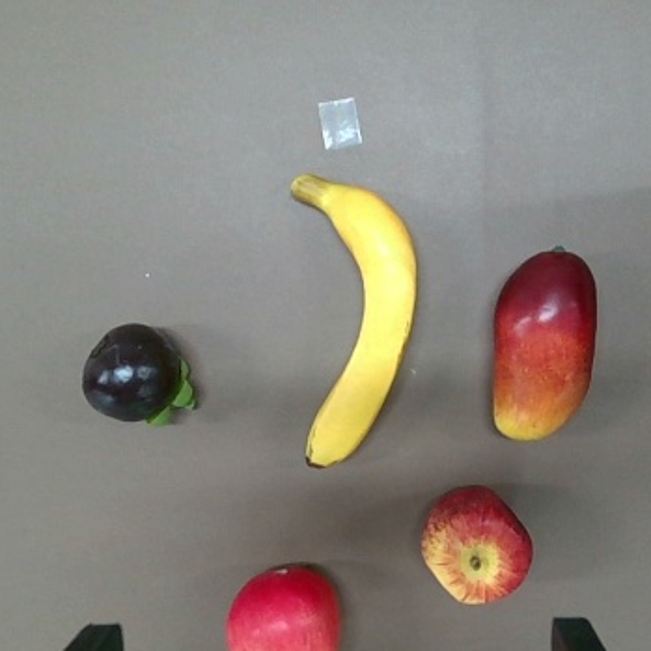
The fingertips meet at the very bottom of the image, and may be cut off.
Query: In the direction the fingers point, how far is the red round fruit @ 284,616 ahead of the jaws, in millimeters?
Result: It's 287 millimeters.
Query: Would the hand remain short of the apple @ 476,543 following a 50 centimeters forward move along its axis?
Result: Nope
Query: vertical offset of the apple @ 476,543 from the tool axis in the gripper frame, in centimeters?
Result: In the end effector's frame, the vertical correction needed to align with the apple @ 476,543 is 7 centimeters down.
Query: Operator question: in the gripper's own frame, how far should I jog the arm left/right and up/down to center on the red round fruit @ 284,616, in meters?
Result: It's 0.06 meters to the left and 0.12 meters down in the gripper's frame.
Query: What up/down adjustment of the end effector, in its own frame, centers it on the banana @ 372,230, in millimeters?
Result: The TCP, moving up or down in gripper coordinates to center on the banana @ 372,230, needs to go 119 millimeters up.
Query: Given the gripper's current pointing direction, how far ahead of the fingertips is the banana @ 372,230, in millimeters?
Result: That'd be 293 millimeters.
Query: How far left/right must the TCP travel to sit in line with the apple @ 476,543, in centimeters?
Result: Close to 6 centimeters to the right.
